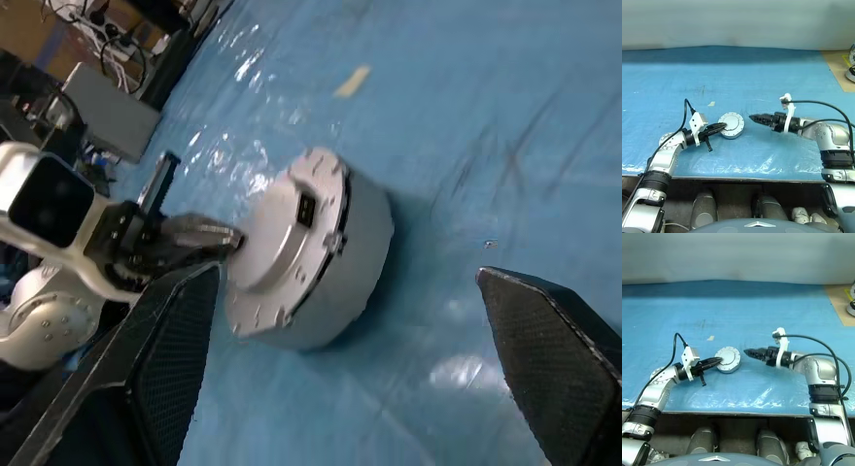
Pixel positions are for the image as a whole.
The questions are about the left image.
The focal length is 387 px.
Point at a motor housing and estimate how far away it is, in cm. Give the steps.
Pixel: (354, 256)
Edges: (268, 343), (349, 166)
Size in pixels = √((349 - 268)² + (343 - 166)²) = 195 px
Physical size ≈ 8.3 cm
Distance from the camera = focal length × physical size / size in pixels = 387 × 8.3 / 195 = 16.5 cm
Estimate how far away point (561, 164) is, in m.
0.136
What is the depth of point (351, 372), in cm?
16.6
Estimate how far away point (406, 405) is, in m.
0.140
